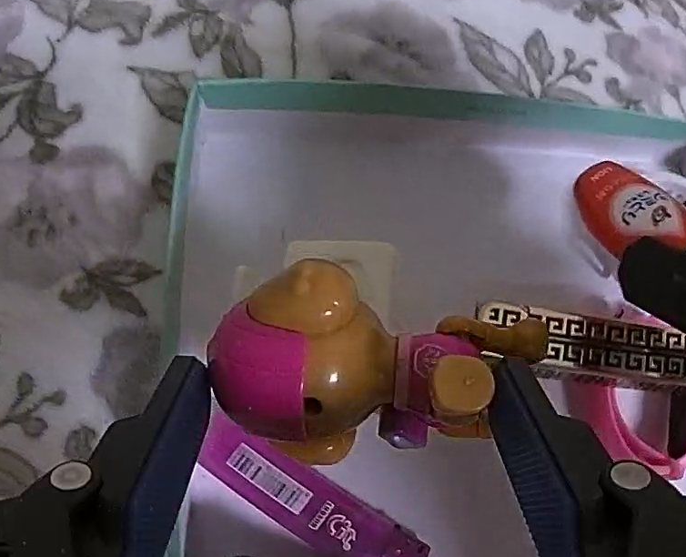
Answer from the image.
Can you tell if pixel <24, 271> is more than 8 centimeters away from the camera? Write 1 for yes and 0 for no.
1

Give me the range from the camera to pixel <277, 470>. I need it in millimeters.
159

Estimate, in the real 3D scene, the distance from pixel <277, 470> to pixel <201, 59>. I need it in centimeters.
16.5

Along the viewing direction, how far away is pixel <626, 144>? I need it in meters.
0.224

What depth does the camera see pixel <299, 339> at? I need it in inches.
4.3

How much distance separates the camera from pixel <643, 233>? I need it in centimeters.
14.3

